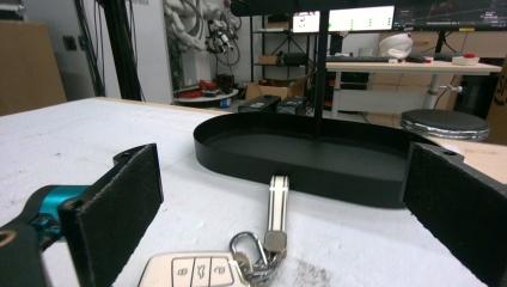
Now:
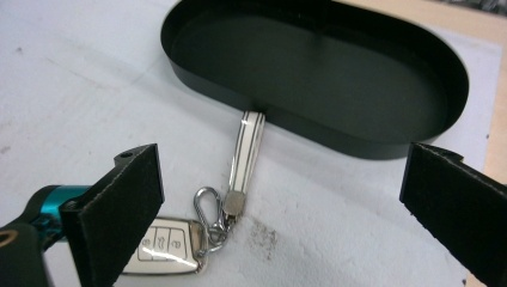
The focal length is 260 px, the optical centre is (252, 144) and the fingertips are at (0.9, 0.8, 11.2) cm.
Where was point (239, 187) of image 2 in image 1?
[278, 228]
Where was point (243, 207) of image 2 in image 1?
[285, 247]
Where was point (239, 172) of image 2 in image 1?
[276, 218]
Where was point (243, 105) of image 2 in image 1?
[266, 178]
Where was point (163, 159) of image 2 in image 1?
[192, 218]
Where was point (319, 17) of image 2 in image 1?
[315, 130]
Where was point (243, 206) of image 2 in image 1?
[285, 245]
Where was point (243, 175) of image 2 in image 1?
[280, 220]
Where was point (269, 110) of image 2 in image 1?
[293, 173]
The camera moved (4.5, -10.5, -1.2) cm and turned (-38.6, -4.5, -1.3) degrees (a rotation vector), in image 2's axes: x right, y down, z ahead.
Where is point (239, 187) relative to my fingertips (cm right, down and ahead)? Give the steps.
Match in image 1: (278, 228)
Lens distortion: small
Without the rotation = (278, 228) rotated by (38.6, 4.5, 1.3) degrees = (300, 46)
Parallax in y = 46 - 187 = -141 px
Pixels from centre = 46 - 144 = -98 px
Depth = (focal length * move down - pixels from centre * move ahead) / parallax = (260 * (-10.5) - (-98) * (-1.2)) / (-141) = (-2730 - 117.6) / (-141) = -2847.6 / (-141) = 20.2 cm
Right of the camera = (x - centre x) * depth / focal length = (239 - 252) * 20.2 / 260 = -1.0 cm
Down from the camera = (y - centre y) * depth / focal length = (187 - 144) * 20.2 / 260 = 3.3 cm
Offset = (right, down, depth) - fingertips = (-1.0, 3.3, 20.2) - (0.9, 0.8, 11.2) = (-1.9, 2.5, 9.0) cm
Between the fingers? no
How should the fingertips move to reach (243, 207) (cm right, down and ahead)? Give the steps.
Match in image 1: (285, 247)
Lens distortion: small
Without the rotation = (285, 247) rotated by (38.6, 4.5, 1.3) degrees = (305, 66)
Parallax in y = 66 - 207 = -141 px
Pixels from centre = 66 - 144 = -78 px
Depth = (focal length * move down - pixels from centre * move ahead) / parallax = (260 * (-10.5) - (-78) * (-1.2)) / (-141) = (-2730 - 93.6) / (-141) = -2823.6 / (-141) = 20.0 cm
Right of the camera = (x - centre x) * depth / focal length = (243 - 252) * 20.0 / 260 = -0.7 cm
Down from the camera = (y - centre y) * depth / focal length = (207 - 144) * 20.0 / 260 = 4.8 cm
Offset = (right, down, depth) - fingertips = (-0.7, 4.8, 20.0) - (0.9, 0.8, 11.2) = (-1.6, 4.0, 8.8) cm
Between the fingers? no
